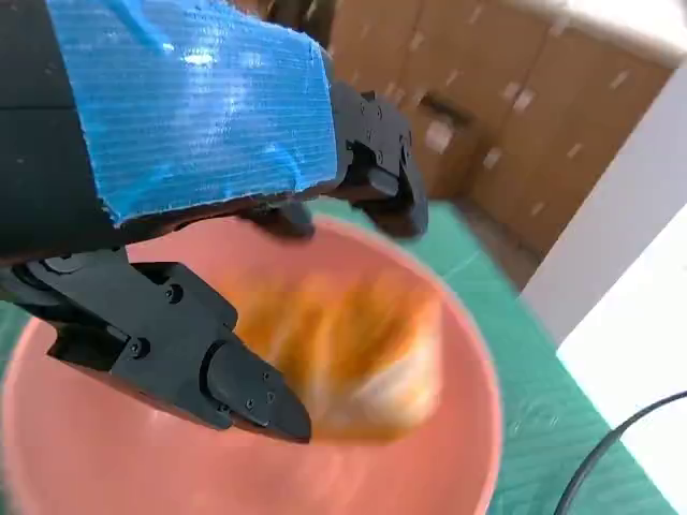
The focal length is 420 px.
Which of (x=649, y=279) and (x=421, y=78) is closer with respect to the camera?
(x=649, y=279)

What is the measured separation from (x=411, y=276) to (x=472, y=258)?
0.197m

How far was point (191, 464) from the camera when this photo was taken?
21.6 cm

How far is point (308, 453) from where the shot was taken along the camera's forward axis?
23.5cm

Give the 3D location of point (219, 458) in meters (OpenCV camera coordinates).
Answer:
(-0.065, 0.106, 0.223)

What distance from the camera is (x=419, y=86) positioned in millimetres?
2016

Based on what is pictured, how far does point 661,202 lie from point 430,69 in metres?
1.464

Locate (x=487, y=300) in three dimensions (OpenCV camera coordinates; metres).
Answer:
(0.133, 0.037, 0.383)

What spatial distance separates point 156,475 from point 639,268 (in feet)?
2.808

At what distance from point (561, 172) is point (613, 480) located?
155.0 cm

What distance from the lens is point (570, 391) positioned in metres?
0.320

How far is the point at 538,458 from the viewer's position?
0.887 feet

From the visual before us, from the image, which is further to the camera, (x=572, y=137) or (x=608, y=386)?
(x=572, y=137)

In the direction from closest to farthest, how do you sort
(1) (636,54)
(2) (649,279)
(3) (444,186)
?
1. (2) (649,279)
2. (1) (636,54)
3. (3) (444,186)

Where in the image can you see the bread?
(354,348)

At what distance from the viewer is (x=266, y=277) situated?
0.872 feet

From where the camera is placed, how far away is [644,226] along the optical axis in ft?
2.431

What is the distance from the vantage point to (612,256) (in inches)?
31.51
